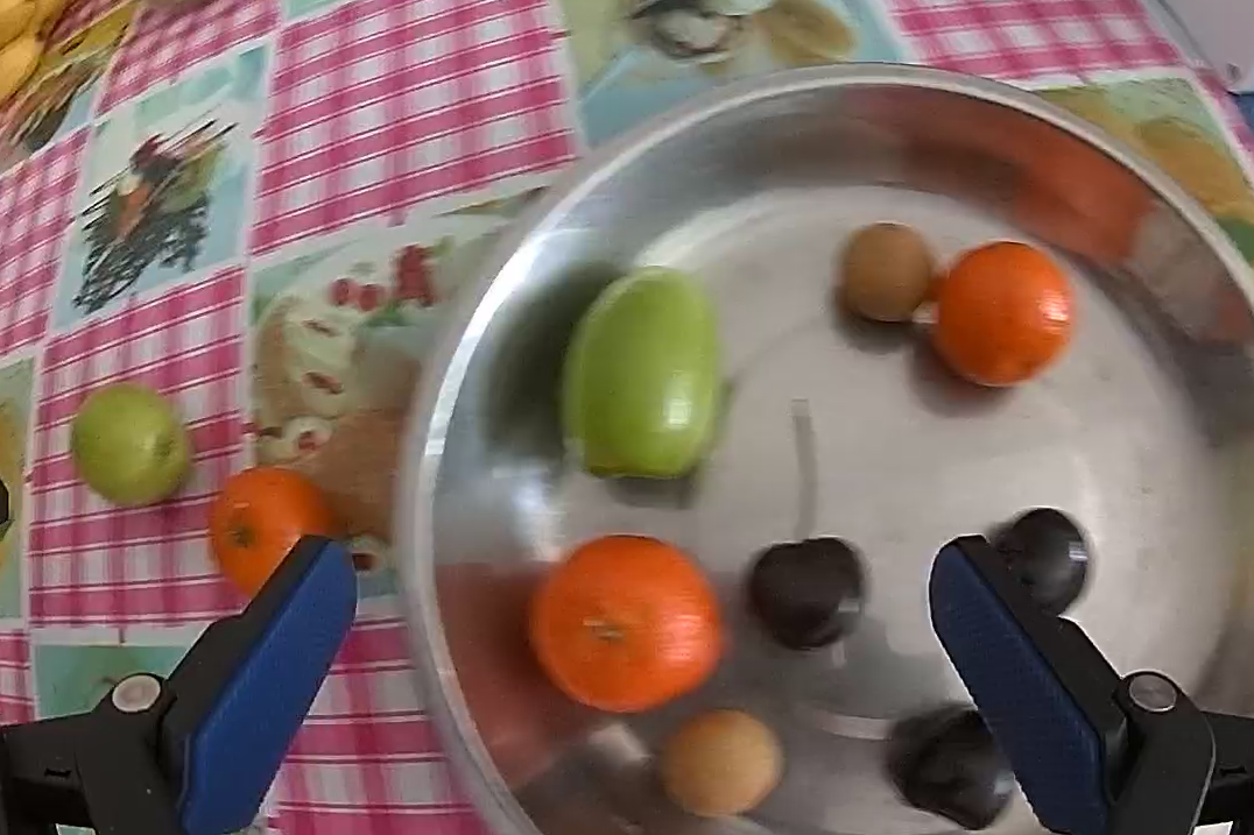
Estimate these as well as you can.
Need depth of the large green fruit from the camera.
Approx. 15.7 centimeters.
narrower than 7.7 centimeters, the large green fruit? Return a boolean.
True
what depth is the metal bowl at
Approx. 14.7 centimeters.
